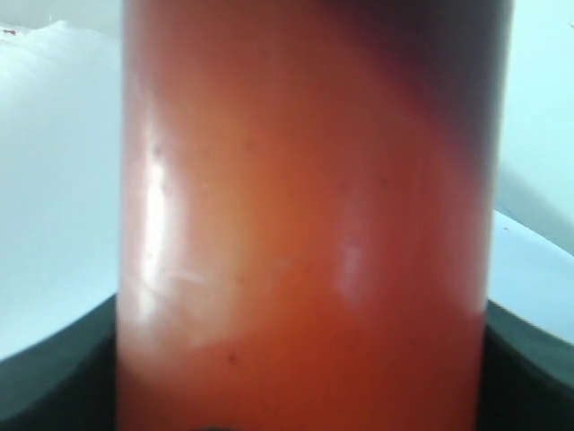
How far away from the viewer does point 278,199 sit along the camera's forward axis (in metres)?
0.07

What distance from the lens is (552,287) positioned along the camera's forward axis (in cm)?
55.5

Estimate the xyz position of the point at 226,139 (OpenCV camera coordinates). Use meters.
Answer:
(-0.009, -0.008, 0.064)

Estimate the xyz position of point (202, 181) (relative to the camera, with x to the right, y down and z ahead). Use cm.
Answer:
(-1.2, -0.2, 6.6)

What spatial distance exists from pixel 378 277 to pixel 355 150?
2.0 centimetres

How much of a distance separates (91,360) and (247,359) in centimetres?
2.9

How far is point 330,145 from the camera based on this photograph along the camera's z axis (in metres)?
0.06

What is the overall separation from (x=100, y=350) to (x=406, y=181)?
0.199 ft

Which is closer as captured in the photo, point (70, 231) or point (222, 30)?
point (222, 30)

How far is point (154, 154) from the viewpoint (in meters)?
0.07

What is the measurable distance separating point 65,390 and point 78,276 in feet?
1.27

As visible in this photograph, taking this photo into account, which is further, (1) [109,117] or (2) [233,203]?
(1) [109,117]

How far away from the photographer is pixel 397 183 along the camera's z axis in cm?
6.7

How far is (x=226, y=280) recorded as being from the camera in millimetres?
67

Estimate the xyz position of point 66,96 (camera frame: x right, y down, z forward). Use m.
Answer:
(-0.195, -0.088, 0.397)

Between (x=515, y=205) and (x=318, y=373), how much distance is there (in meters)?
0.58

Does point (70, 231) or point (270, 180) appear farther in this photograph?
point (70, 231)

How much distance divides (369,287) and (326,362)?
1.3 centimetres

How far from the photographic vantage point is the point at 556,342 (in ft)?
0.27

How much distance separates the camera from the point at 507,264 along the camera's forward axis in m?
0.52

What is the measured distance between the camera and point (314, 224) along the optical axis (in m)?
0.07
